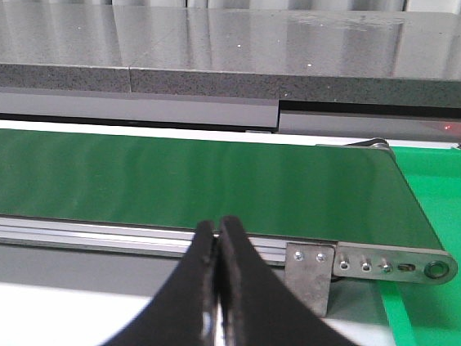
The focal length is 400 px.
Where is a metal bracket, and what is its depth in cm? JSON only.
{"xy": [308, 260], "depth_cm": 29.5}
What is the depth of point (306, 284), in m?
0.305
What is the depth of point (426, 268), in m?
0.285
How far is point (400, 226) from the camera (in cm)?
30.9
